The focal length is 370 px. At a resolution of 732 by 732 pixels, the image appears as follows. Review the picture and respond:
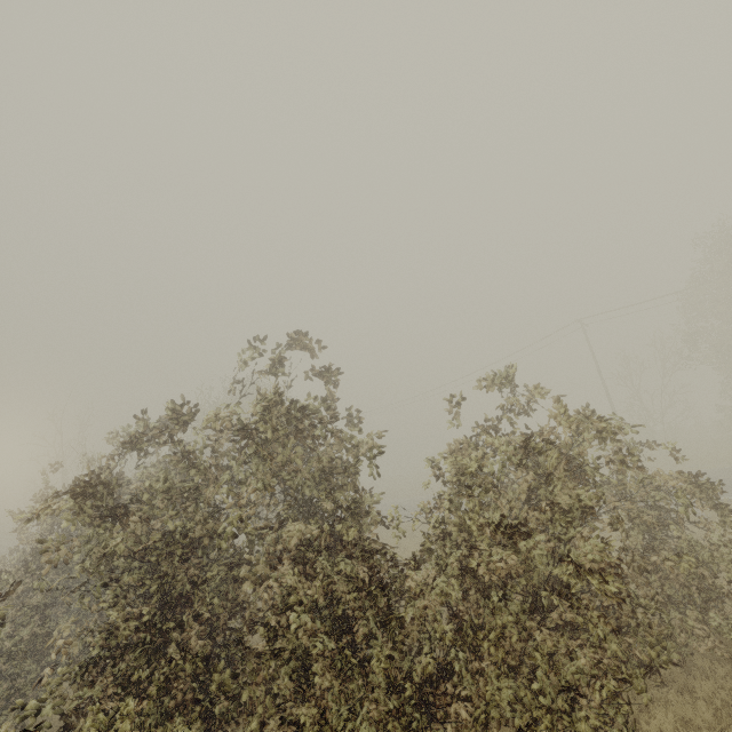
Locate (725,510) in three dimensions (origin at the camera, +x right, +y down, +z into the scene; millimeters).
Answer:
(6630, 2667, 6746)

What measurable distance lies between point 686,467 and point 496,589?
82.3 ft

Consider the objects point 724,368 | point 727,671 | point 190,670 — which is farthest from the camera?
point 724,368

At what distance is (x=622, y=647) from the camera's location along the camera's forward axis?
4.89 metres

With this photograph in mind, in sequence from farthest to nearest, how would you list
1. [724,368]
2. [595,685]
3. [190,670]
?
1. [724,368]
2. [190,670]
3. [595,685]

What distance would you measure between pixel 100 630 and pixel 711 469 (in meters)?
27.5

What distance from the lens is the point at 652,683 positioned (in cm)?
671

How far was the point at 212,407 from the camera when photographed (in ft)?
98.2

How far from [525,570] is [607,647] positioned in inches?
47.9

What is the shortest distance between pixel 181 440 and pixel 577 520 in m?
6.46

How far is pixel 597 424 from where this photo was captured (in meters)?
5.84

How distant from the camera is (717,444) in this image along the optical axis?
25.6 m

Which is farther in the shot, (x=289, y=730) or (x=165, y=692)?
(x=165, y=692)

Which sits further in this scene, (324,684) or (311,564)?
(311,564)

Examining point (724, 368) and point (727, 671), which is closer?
point (727, 671)

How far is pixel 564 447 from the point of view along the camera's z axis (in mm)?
6141

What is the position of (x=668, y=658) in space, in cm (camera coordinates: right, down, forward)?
(388, 375, 470)

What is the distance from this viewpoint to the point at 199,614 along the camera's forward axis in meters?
5.52

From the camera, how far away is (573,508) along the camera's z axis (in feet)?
16.4

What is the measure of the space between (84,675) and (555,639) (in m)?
6.39

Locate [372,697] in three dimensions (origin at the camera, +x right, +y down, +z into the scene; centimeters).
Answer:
(8, 409, 452)

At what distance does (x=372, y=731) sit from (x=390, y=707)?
1.33 feet
